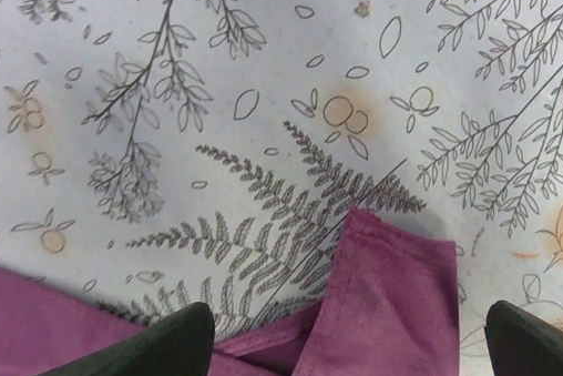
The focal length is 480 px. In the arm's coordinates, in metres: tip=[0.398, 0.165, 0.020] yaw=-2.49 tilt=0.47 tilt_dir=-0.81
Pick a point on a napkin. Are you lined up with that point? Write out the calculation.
Napkin: pixel (377, 372)
Going straight down, the gripper lands at: (351, 304)
Offset right in the picture ≈ 0.009 m
Offset up in the picture ≈ -0.027 m
Picture right, in the arm's axes = (cos(yaw), sin(yaw)) = (cos(-2.49), sin(-2.49)) = (-0.795, -0.606)
Picture up, in the arm's axes = (-sin(yaw), cos(yaw)) = (0.606, -0.795)
Move = offset right × picture right + offset up × picture up = 0.009 × (-0.795, -0.606) + (-0.027) × (0.606, -0.795) = (-0.024, 0.016) m
New position = tip + move = (0.398, 0.165) + (-0.024, 0.016) = (0.374, 0.181) m
Length of the move = √((-0.024)² + 0.016²) = 0.029 m
Lined up (within 0.02 m)? 0.029 ≥ 0.02, so no
